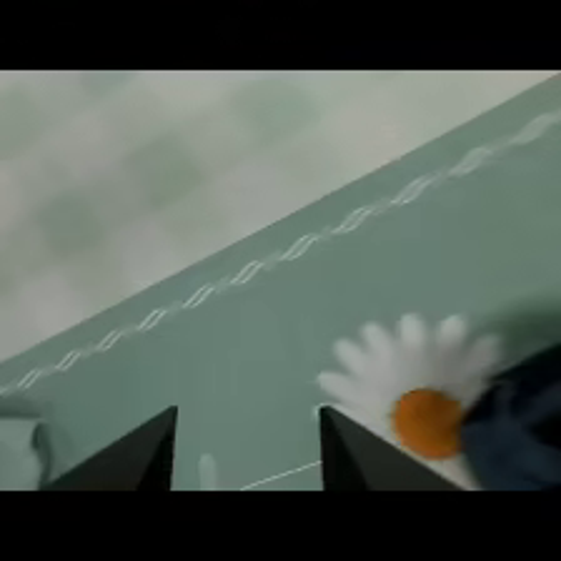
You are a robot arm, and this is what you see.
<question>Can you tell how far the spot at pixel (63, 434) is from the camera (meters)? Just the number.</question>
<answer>0.390</answer>
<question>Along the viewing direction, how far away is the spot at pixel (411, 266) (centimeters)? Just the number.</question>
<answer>32.4</answer>
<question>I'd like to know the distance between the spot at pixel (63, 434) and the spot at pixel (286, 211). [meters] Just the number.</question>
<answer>0.211</answer>
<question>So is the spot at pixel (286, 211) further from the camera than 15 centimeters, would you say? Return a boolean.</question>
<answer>true</answer>
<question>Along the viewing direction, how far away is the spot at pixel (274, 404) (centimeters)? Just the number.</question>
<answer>34.6</answer>
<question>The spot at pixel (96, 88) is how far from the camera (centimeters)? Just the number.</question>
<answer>37.7</answer>
